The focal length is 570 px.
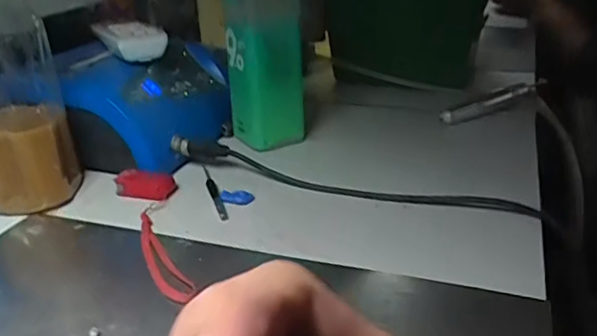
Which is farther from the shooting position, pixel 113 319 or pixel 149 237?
pixel 149 237

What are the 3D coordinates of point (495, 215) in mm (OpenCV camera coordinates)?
(142, 34, 412)

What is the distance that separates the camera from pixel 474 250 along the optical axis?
1.451ft

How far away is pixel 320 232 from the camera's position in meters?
0.48

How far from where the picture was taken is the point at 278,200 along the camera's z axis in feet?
1.58

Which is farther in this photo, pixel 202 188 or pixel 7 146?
pixel 202 188

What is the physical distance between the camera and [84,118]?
0.48 m

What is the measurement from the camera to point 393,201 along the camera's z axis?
1.407 ft

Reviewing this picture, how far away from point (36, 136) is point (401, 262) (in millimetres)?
302

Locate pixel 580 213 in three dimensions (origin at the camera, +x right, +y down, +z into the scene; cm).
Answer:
(35.7, 5.8, 71.9)

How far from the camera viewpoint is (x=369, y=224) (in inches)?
17.77

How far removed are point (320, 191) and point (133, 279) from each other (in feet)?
0.54

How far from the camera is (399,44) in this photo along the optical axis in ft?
1.83

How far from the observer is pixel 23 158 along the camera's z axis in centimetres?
41.7

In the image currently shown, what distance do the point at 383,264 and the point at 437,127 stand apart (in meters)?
0.17

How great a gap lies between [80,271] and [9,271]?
46mm

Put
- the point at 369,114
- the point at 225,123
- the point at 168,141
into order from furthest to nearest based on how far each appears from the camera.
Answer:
the point at 369,114, the point at 225,123, the point at 168,141

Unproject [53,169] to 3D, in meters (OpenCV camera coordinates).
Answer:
(-0.186, 0.001, 0.432)

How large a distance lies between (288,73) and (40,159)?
0.706ft

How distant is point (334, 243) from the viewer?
0.49m

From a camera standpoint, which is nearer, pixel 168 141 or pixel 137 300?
pixel 137 300

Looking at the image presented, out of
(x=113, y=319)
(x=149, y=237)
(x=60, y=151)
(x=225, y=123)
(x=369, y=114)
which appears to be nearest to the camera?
(x=113, y=319)
